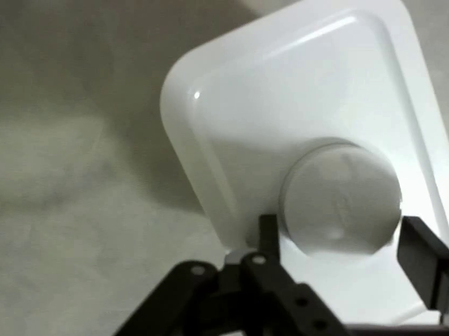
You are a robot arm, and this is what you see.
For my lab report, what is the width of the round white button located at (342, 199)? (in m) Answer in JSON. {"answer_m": 0.049}
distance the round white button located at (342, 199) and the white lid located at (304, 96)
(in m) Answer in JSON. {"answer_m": 0.044}
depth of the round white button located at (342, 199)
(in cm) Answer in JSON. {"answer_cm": 15.9}
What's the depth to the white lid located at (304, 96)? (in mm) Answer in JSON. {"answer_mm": 157}
